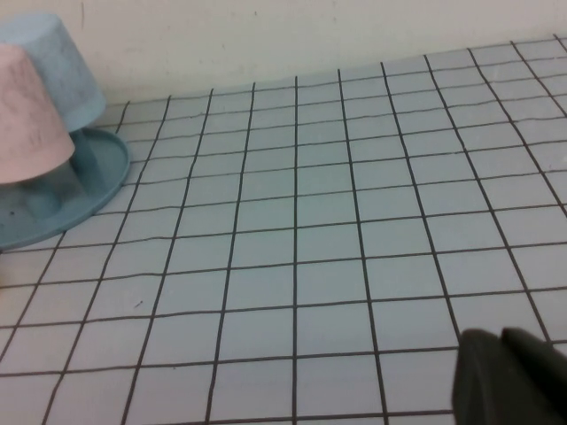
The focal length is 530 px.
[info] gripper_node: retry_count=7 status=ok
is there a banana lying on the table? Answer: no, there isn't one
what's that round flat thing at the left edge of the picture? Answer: a blue plate
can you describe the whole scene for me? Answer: it's a pale surface marked with a grid of dark lines, and most of it is empty. over on the left a pink cup-like item and a light blue one sit upside down around a blue plate. a dark blurry shape, probably part of the gripper, pokes in at the bottom right corner.
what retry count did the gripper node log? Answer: 7 retries
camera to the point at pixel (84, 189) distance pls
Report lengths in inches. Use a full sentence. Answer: The range from the camera to the point at pixel (84, 189) is 16.7 inches.
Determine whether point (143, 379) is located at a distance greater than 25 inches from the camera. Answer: No.
